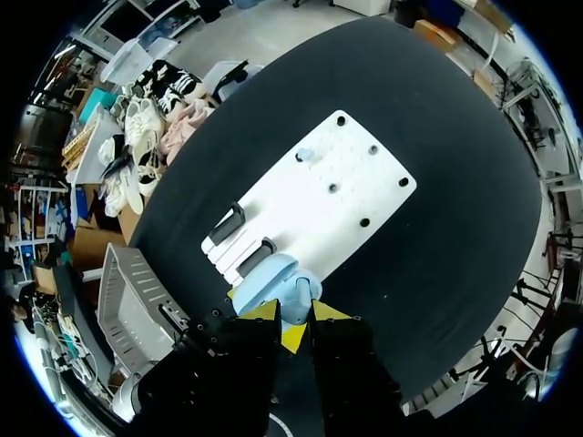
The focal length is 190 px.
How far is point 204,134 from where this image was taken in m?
0.28

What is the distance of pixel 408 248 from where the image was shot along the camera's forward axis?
23.9cm

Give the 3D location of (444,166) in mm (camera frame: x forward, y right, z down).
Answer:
(225, 236, -99)

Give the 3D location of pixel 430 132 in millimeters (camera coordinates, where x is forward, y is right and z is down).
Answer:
(225, 218, -156)

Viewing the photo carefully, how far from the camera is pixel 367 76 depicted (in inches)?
9.29

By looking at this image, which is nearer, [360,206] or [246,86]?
[360,206]

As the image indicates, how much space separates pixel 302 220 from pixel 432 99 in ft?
1.06

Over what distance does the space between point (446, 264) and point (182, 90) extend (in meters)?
0.92

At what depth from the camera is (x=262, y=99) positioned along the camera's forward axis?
10.36 inches

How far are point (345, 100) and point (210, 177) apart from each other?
0.806ft

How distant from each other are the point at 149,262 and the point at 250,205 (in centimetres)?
26.3

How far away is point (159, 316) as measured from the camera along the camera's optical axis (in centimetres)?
23.5

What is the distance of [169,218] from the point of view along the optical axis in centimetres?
29.4

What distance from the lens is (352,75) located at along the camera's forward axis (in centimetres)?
24.0

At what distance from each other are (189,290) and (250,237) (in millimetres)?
164

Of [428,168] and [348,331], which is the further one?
[428,168]

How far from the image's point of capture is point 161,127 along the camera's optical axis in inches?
21.38

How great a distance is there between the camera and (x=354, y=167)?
0.24m

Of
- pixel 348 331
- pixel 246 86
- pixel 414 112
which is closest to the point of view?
pixel 348 331

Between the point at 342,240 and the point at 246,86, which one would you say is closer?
the point at 342,240

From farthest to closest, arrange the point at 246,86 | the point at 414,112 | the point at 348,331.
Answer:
the point at 246,86, the point at 414,112, the point at 348,331

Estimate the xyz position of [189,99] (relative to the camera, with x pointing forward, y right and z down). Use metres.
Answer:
(0.512, -0.395, -0.478)

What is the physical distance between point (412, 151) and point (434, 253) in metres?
0.16
